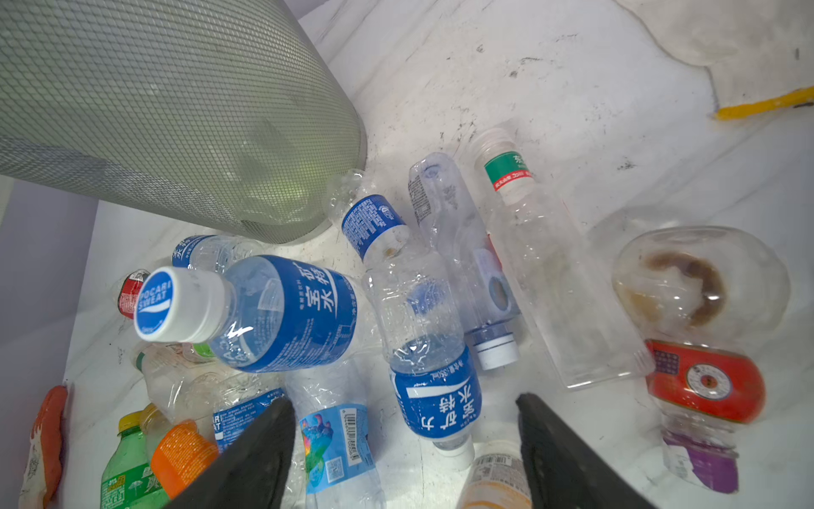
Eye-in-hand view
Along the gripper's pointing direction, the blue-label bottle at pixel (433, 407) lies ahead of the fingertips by 6.7 cm.
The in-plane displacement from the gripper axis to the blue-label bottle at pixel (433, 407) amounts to 2.3 cm to the right and 9.4 cm down.
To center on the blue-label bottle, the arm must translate right.
